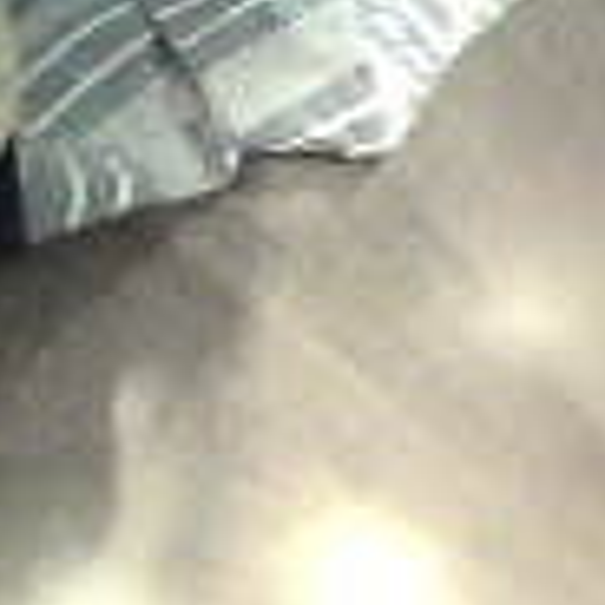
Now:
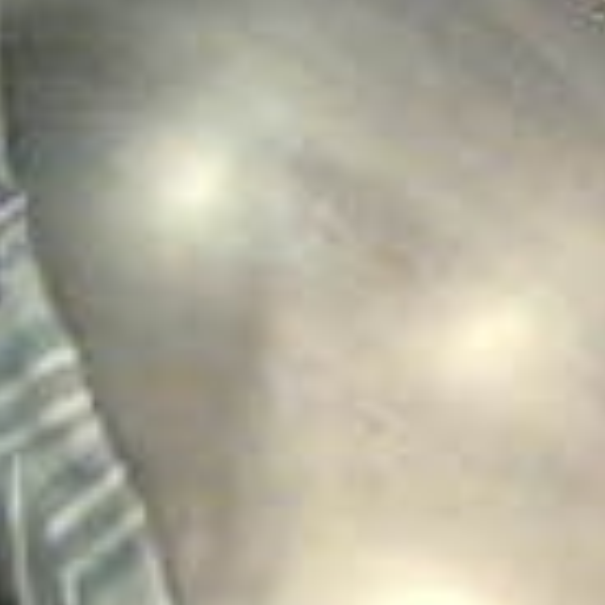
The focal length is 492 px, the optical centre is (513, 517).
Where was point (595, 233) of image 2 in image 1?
out of view
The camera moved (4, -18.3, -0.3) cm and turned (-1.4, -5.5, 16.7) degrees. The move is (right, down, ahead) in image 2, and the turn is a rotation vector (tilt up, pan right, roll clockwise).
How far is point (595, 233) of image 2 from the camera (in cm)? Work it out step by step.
Same point in image 1: out of view, so can't triangulate
Depth ≈ 26.3 cm
